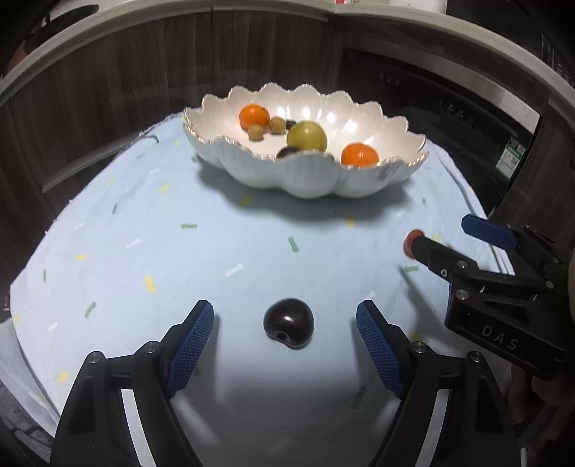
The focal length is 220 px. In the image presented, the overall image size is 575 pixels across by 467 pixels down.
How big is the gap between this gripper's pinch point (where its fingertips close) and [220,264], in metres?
0.06

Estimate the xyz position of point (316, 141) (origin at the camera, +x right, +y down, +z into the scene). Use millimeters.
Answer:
(34, -114, 221)

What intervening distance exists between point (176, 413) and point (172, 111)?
0.62 meters

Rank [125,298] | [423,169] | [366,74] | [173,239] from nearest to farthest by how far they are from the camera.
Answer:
1. [125,298]
2. [173,239]
3. [423,169]
4. [366,74]

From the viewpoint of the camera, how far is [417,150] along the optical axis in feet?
0.65

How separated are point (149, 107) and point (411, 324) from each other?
25.79 inches

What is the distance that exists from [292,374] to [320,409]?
2.7 centimetres

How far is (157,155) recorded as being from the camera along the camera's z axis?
0.832 feet

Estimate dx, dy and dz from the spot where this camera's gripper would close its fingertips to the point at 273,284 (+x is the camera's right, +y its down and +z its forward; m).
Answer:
(-0.007, -0.009, 0.019)

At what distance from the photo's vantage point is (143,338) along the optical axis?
0.369 feet

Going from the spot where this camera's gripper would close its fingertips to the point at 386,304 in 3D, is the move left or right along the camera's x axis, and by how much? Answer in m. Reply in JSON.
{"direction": "right", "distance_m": 0.073}

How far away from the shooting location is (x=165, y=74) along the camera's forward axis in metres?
0.36

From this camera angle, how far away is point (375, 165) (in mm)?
141

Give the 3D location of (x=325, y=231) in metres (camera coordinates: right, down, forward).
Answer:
(0.034, -0.012, 0.185)

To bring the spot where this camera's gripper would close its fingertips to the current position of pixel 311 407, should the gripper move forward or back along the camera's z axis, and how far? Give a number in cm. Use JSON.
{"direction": "back", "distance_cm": 3.2}

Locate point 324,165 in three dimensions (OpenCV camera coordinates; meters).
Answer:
(0.026, -0.053, 0.138)

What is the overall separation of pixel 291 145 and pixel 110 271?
219mm

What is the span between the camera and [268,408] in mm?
97

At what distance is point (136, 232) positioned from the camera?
168 millimetres

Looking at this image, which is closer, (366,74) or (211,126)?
(211,126)

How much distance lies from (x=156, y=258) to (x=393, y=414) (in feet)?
0.65

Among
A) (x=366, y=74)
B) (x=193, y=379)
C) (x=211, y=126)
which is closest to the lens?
(x=193, y=379)

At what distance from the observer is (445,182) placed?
10.47 inches

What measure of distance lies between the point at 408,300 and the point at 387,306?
0.02m

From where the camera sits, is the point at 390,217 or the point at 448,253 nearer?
the point at 448,253

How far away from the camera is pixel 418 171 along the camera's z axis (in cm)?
27.6
